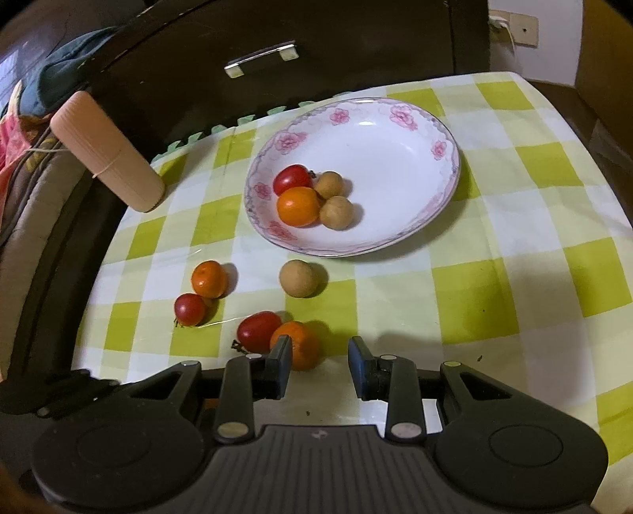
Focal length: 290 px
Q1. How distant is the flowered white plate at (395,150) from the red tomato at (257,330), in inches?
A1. Approx. 7.7 inches.

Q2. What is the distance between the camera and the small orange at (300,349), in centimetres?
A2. Approx. 18.0 centimetres.

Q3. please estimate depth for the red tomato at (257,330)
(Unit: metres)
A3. Approx. 0.198 metres.

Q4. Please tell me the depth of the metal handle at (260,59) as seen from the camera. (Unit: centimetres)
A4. Approx. 27.2 centimetres.

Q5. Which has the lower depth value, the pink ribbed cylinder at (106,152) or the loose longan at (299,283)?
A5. The loose longan.

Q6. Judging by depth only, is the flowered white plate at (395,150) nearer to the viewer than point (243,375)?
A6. No.

